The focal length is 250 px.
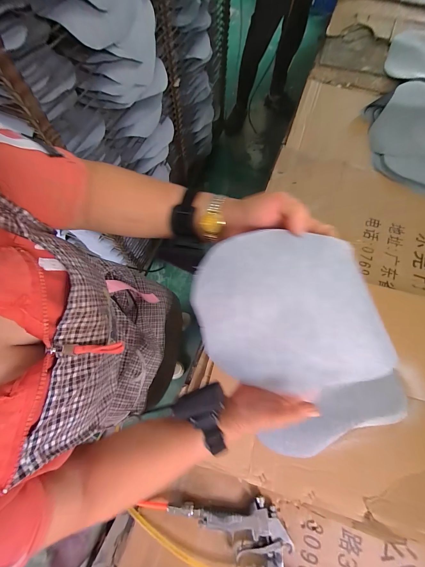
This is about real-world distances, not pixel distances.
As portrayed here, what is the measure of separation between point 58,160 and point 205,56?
1244 millimetres

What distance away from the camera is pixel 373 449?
50.6cm

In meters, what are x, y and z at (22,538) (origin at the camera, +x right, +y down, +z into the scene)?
(-0.160, 0.214, 0.209)

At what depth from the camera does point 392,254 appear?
67.1 cm

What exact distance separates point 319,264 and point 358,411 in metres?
0.444

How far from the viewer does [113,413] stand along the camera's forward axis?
0.502m

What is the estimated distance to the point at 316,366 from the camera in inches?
12.23

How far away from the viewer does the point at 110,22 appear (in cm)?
56.2

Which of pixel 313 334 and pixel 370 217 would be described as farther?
pixel 370 217

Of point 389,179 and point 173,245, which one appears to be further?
point 173,245

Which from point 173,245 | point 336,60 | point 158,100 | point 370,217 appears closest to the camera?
point 370,217

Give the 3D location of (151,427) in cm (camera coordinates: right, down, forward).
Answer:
(-8.3, 19.6, 33.8)

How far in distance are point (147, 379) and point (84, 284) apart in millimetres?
415

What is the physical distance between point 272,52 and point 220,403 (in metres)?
2.166

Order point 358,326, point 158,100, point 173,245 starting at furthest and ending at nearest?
1. point 173,245
2. point 158,100
3. point 358,326

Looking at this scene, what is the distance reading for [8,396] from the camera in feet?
0.603

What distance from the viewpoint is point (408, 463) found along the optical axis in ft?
1.631

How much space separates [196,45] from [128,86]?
1.767ft

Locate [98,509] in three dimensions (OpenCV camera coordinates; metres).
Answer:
(-0.131, 0.258, 0.283)

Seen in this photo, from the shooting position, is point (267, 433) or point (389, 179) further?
point (389, 179)

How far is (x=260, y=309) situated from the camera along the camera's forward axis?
0.898ft

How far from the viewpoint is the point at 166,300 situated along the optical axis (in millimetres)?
776

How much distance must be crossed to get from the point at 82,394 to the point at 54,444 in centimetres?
4.6
